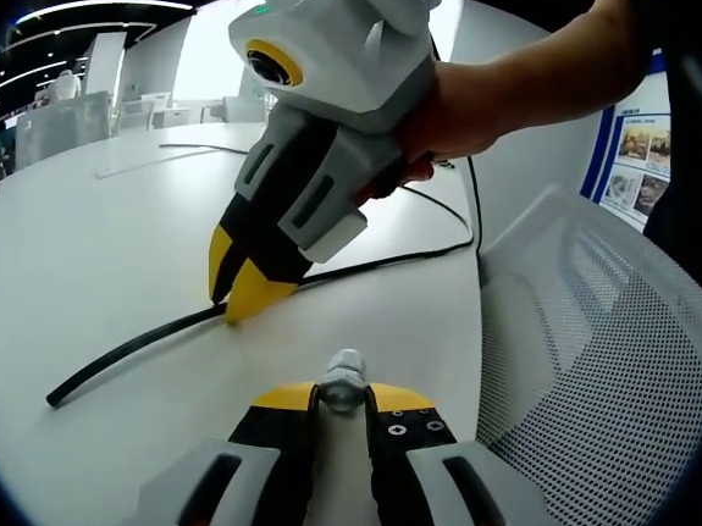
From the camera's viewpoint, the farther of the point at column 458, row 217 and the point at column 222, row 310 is the point at column 458, row 217.
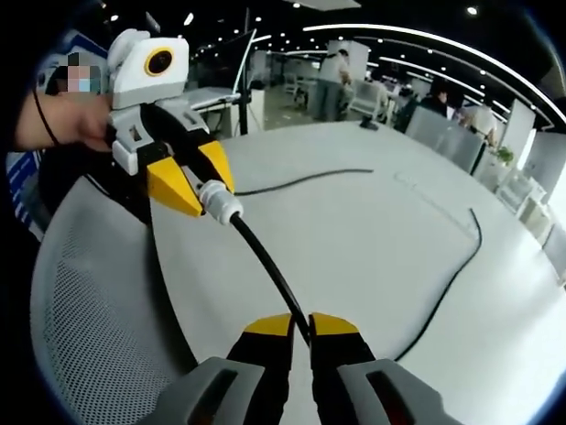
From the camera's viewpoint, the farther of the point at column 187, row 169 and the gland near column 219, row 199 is the point at column 187, row 169.
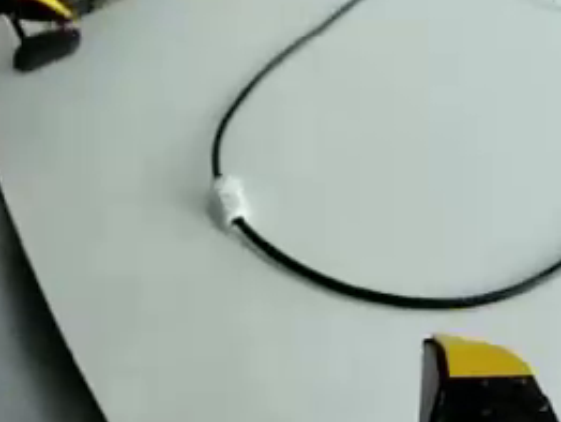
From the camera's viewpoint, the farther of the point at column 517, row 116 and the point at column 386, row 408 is the point at column 517, row 116.
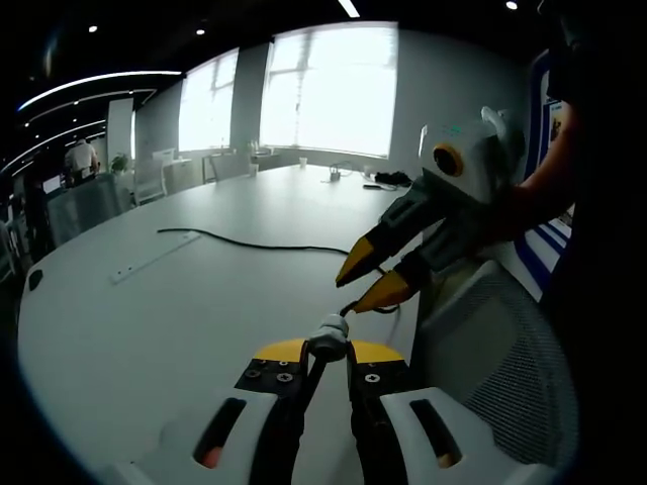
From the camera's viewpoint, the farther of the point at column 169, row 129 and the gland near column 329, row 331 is the point at column 169, row 129.
